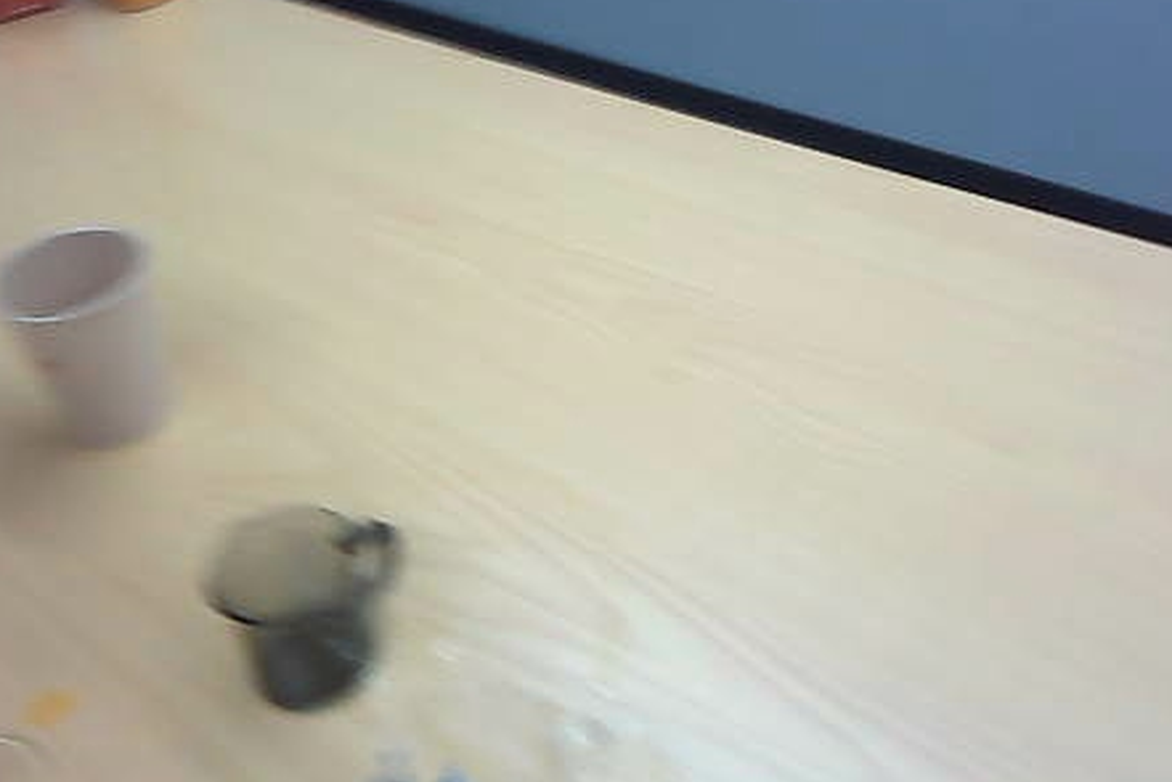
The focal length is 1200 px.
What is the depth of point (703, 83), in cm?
226.2
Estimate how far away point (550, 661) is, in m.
0.487
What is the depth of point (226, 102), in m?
0.895
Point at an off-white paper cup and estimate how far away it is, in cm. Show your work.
Location: (72, 290)
Edges: (63, 231), (95, 446)
Apparent size = sqrt((95 - 63)**2 + (446 - 231)**2) = 217 px
Physical size ~ 10.7 cm
Depth = focal length * physical size / apparent size = 1200 * 10.7 / 217 = 59.2 cm
